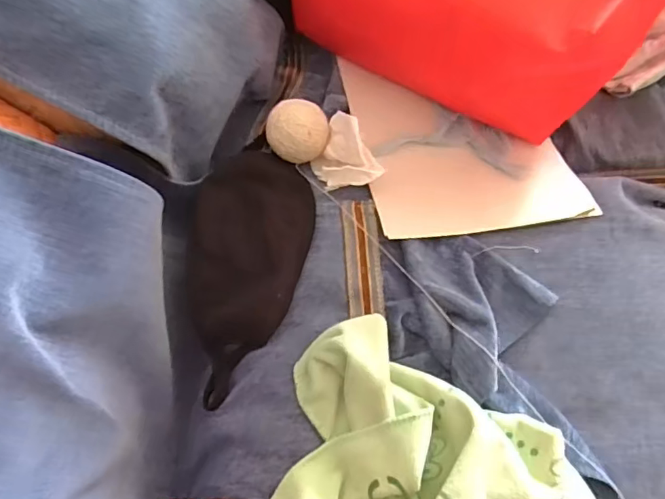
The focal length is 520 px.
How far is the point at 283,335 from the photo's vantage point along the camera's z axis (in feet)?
1.337

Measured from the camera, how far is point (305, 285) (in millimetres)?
415

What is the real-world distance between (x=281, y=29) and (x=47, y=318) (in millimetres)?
357

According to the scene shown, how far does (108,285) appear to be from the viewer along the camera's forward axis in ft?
1.253

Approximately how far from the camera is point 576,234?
439 mm

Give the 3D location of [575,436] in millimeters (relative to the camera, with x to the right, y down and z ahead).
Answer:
(174, 134, 373)

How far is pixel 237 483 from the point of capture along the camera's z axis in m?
0.375

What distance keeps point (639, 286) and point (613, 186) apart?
97mm

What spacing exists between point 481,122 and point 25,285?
0.405 m

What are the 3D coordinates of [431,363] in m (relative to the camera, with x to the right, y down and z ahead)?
(0.075, 0.086, 0.390)

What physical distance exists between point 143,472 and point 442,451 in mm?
231

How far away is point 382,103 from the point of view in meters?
0.513

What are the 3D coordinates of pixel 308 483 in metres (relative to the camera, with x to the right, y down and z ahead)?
(-0.017, 0.161, 0.357)

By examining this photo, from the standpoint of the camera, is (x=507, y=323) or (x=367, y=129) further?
(x=367, y=129)

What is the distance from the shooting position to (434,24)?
44.6 centimetres

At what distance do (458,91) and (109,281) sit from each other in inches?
13.50

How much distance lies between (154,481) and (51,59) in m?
0.338

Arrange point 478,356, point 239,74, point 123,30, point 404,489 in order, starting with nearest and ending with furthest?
point 404,489
point 478,356
point 123,30
point 239,74

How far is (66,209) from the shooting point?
14.89 inches

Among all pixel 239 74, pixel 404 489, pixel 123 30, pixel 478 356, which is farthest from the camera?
pixel 239 74

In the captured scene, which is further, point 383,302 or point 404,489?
point 383,302

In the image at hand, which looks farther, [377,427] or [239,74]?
[239,74]

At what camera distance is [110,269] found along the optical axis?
38.3 cm
